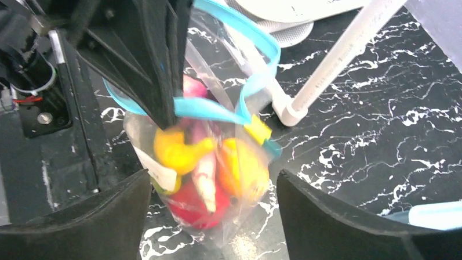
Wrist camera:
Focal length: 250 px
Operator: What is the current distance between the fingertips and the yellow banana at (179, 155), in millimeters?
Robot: Roughly 87 millimeters.
